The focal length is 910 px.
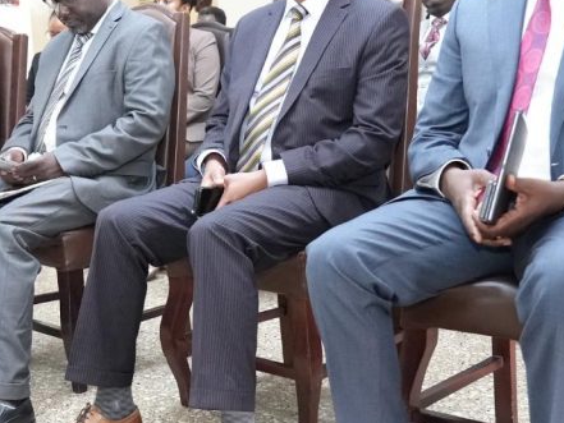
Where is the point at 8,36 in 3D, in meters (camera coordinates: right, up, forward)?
(-0.88, 0.57, 2.87)

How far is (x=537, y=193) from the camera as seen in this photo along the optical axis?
148 cm

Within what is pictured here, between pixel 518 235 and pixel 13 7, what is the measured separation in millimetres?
3915

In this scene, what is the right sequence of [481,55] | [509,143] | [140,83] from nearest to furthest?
[509,143]
[481,55]
[140,83]

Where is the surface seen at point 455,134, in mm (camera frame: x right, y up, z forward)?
(343, 153, 1841)

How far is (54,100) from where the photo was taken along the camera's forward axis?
8.20 ft

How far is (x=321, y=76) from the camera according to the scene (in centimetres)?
196

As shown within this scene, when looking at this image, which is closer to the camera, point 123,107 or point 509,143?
point 509,143

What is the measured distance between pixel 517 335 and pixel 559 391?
180mm

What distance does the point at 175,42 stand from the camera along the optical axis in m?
2.46

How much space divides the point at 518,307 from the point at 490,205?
0.17m

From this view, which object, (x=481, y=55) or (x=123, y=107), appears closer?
(x=481, y=55)

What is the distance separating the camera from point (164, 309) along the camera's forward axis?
7.37 ft

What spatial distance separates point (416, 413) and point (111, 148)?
1.03 m

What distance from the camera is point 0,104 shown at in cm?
291

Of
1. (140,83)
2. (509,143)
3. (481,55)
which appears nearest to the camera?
(509,143)

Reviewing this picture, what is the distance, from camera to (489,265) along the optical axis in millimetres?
1628

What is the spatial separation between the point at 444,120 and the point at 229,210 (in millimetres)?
464

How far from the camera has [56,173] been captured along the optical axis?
2290mm

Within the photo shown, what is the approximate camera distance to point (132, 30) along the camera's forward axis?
93.2 inches

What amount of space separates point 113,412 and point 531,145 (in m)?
1.04

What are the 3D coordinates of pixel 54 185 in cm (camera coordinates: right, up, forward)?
(-57, 6, 222)

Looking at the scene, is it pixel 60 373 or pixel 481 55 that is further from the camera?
pixel 60 373
